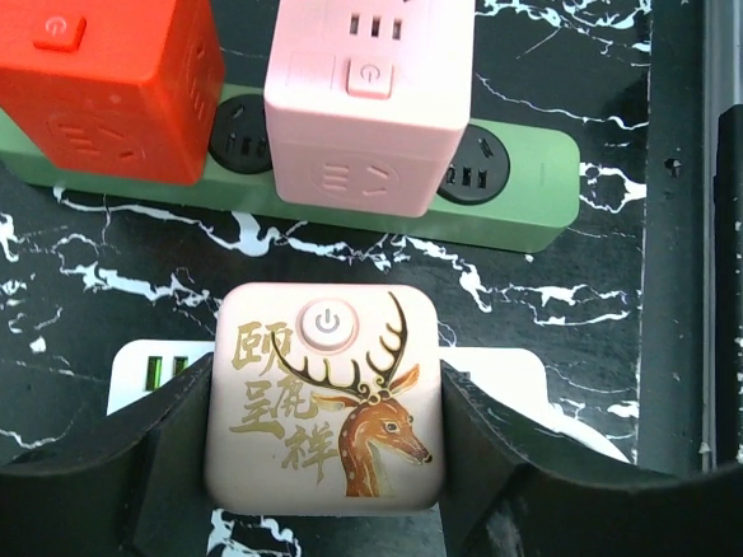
Prompt: gripper left of the white power strip?
Response: No

Prompt: As the frame is displayed, does the white power strip sit down or up from the pink plug?
Response: Down

Prompt: Horizontally in the photo, is the path from the white power strip to the pink plug to the right or to the left?
Response: Right

Prompt: Does forward motion of 0.11 m put the gripper's fingertips on the near side of the point level with the pink plug?
Response: No

